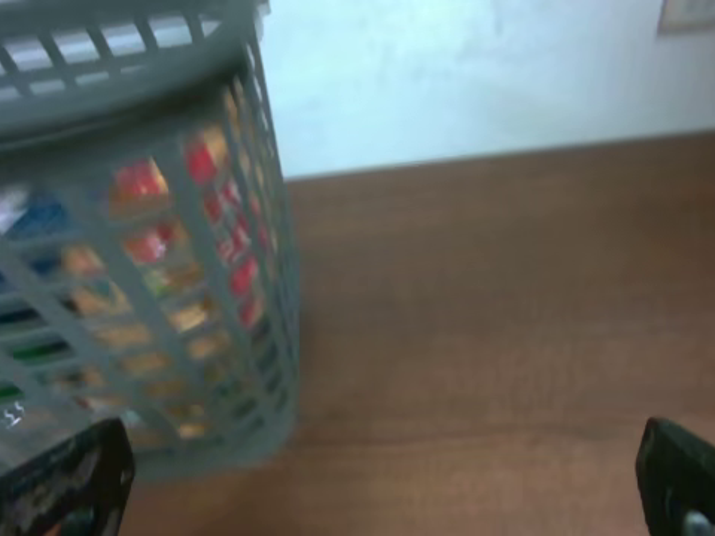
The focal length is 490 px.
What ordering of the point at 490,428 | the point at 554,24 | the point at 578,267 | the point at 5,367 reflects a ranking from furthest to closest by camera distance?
the point at 554,24, the point at 578,267, the point at 490,428, the point at 5,367

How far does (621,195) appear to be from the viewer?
0.528 m

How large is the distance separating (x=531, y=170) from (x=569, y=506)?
419 millimetres

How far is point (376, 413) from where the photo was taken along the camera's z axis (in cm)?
37.0

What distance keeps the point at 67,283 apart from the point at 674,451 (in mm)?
227

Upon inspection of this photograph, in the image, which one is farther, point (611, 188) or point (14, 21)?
point (611, 188)

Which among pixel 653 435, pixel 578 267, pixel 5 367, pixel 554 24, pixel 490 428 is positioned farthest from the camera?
pixel 554 24

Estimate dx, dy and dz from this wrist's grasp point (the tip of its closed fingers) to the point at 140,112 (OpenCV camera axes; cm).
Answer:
(-8.1, -8.9, 7.8)

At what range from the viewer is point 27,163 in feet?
0.550

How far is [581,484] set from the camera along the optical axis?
0.303 metres

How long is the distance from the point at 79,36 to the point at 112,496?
419mm

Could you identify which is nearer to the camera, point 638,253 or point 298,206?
point 638,253

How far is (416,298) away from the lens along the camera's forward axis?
458 millimetres

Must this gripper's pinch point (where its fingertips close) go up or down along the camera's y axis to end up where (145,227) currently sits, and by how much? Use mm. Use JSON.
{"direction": "up", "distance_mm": 51}

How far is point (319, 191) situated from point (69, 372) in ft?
1.388

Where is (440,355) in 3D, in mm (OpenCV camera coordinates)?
(70, 73, 402)

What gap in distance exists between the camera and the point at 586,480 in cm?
30.5

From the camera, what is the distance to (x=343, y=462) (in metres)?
0.345

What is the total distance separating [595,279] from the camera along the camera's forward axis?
43.9 cm

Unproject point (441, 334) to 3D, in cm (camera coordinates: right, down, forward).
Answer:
(7.4, 5.8, 41.9)

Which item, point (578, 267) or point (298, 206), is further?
point (298, 206)

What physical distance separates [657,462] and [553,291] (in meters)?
0.374

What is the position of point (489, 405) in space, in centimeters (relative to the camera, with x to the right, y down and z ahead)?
(10.0, 10.4, 35.9)

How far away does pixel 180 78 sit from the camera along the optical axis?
0.573 feet

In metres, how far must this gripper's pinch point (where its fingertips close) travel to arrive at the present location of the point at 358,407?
0.293

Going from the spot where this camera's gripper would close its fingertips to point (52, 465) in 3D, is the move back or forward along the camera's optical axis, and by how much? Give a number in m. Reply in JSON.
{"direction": "back", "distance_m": 0.020}

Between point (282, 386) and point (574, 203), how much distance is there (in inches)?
15.31
